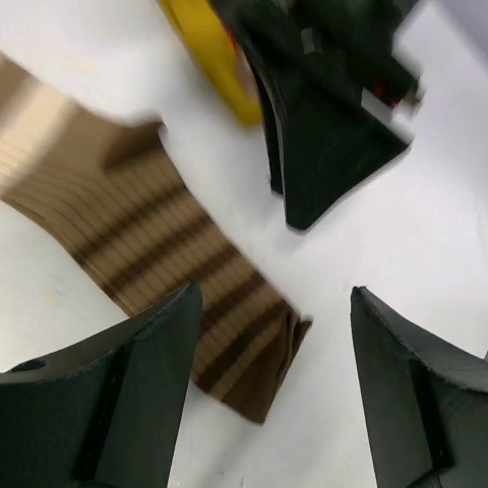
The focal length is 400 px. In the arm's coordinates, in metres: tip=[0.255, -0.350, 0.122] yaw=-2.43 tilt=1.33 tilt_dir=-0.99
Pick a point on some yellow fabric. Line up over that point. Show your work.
Yellow fabric: at (193, 17)
Going straight down, the gripper lands at: (202, 338)
Error right in the picture ~ -0.035 m
Error up in the picture ~ 0.235 m
Picture right, in the arm's axes = (cos(yaw), sin(yaw)) = (cos(-2.43), sin(-2.43)) = (-0.757, -0.653)
Picture up, in the arm's axes = (-sin(yaw), cos(yaw)) = (0.653, -0.757)
Move = error right * picture right + error up * picture up = -0.035 * (-0.757, -0.653) + 0.235 * (0.653, -0.757) = (0.180, -0.155) m
Target = tip + move = (0.255, -0.350) + (0.180, -0.155) = (0.435, -0.505) m
Distance to move = sqrt(0.180**2 + (-0.155)**2) = 0.238 m
Lined up before moving (within 0.02 m)? 0.238 >= 0.02, so no
